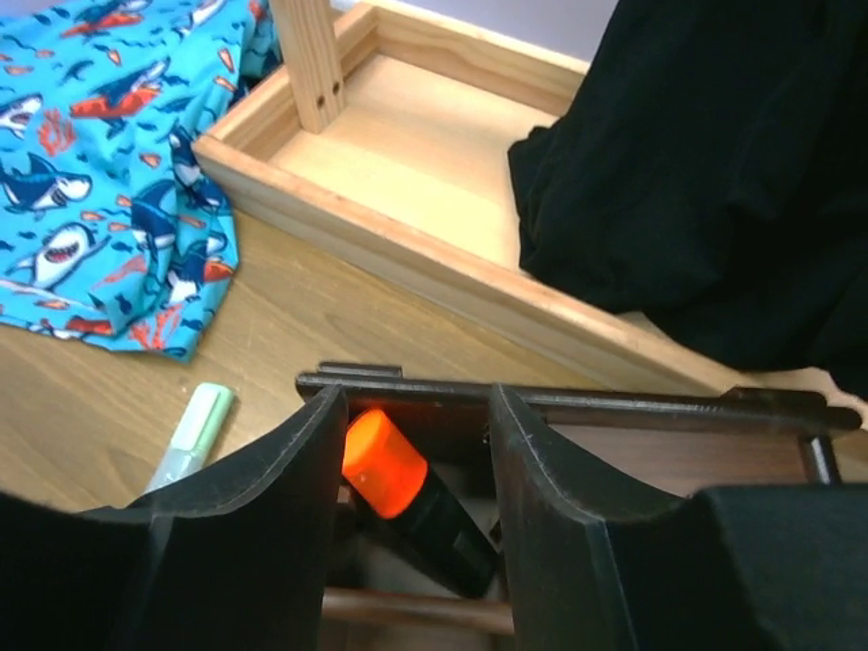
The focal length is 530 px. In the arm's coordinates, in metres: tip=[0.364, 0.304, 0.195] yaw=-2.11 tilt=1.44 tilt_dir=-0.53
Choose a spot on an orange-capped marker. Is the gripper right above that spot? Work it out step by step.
Orange-capped marker: pixel (381, 463)
Where the gripper would land: (420, 444)
Error right in the picture ≈ -0.012 m
Error up in the picture ≈ -0.009 m
Picture right, in the arm's axes = (cos(yaw), sin(yaw)) = (cos(-2.11), sin(-2.11)) = (-0.513, -0.858)
Picture up, in the arm's axes = (-sin(yaw), cos(yaw)) = (0.858, -0.513)
Move = error right × picture right + error up × picture up = -0.012 × (-0.513, -0.858) + (-0.009) × (0.858, -0.513) = (-0.002, 0.015) m
Goal = tip + move = (0.364, 0.304) + (-0.002, 0.015) = (0.362, 0.319) m
Length of the move = √((-0.002)² + 0.015²) = 0.015 m
Lined up (within 0.02 m)? 0.015 < 0.02, so yes
